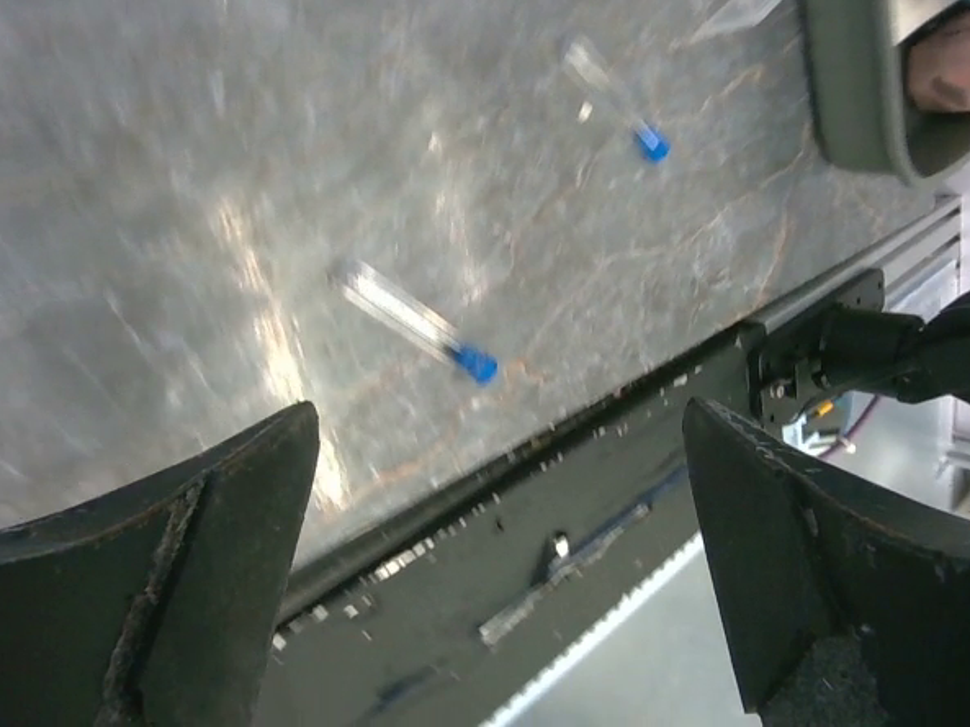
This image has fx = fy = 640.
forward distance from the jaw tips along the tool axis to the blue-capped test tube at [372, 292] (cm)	9.9
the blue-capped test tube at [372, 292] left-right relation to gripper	left
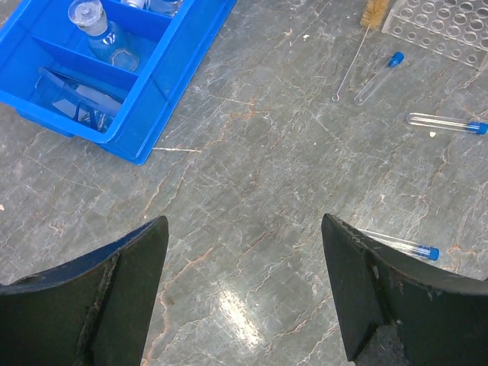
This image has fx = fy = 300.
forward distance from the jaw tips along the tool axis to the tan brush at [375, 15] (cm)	32.7
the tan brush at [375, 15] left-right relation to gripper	right
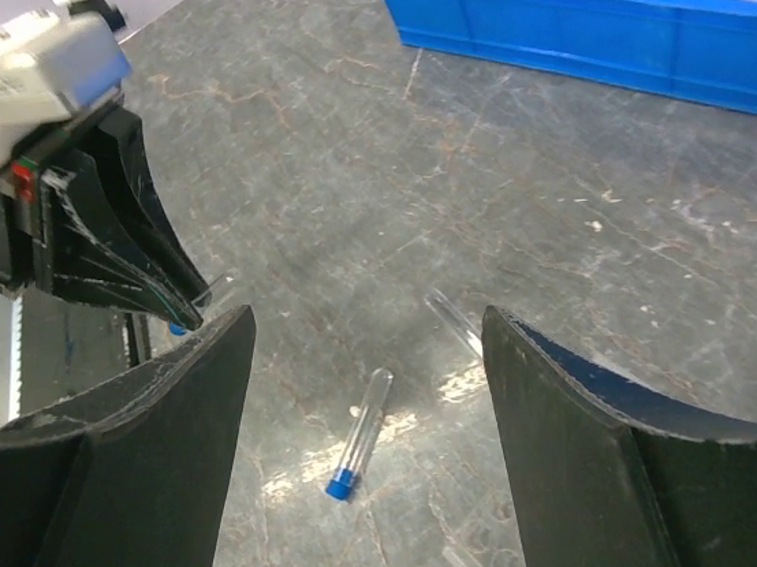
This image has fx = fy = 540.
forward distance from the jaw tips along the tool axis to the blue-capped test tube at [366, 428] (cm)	5.5
